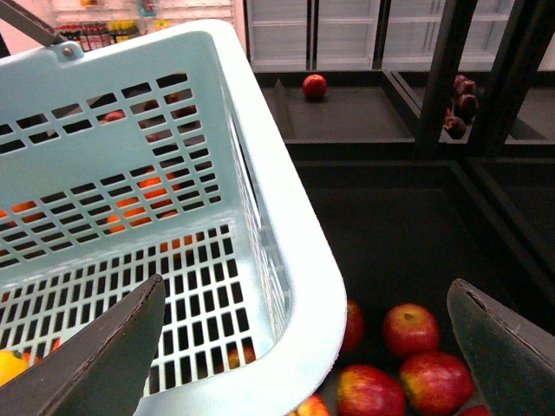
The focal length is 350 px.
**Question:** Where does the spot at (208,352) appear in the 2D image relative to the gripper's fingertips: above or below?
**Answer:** Below.

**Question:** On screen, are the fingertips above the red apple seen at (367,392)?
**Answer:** Yes.

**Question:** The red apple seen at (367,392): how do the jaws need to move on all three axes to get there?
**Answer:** Right by 91 millimetres, down by 294 millimetres, forward by 154 millimetres.

